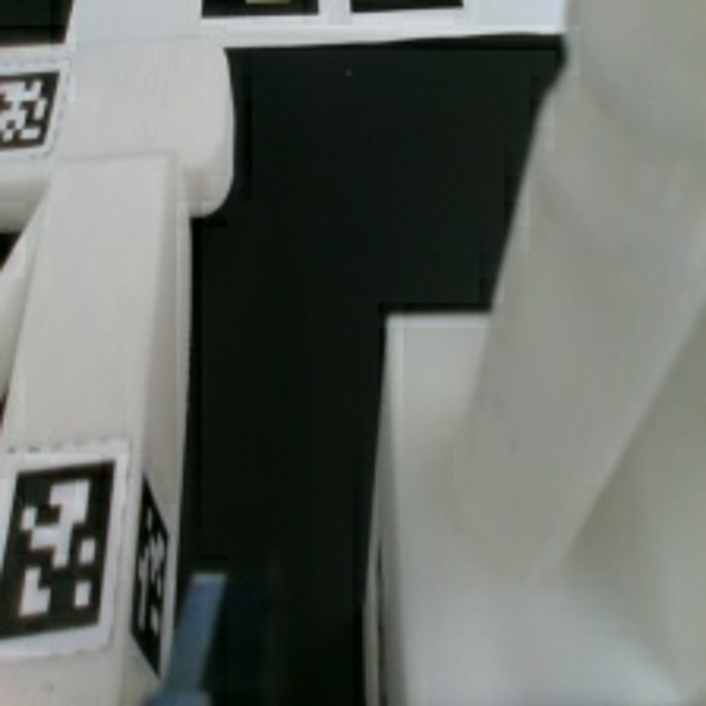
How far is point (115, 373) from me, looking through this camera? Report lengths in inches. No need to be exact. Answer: Looks like 4 inches.
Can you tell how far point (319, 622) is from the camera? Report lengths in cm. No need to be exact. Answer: Around 12 centimeters.
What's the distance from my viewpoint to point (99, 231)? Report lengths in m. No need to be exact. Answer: Roughly 0.13 meters.
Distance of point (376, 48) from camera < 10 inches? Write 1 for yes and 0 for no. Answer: 1
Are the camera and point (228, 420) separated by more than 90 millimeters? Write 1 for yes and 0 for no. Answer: 1
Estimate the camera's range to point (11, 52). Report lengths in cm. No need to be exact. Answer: Around 16 centimeters.
